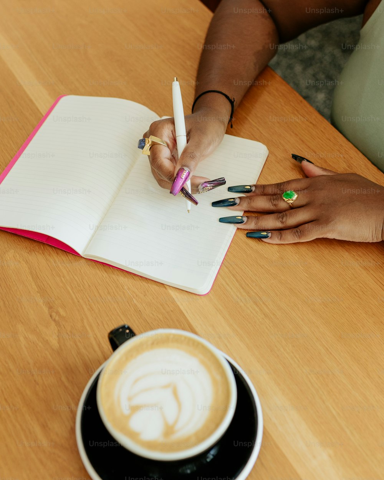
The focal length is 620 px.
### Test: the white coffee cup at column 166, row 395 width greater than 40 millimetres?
yes

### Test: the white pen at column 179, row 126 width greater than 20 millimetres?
no

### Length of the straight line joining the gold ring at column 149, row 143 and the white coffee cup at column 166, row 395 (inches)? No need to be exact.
10 inches

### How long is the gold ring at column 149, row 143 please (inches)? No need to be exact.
1 inch

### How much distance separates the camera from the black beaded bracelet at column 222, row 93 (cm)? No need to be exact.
66 centimetres

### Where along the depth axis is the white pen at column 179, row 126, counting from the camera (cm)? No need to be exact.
60 centimetres

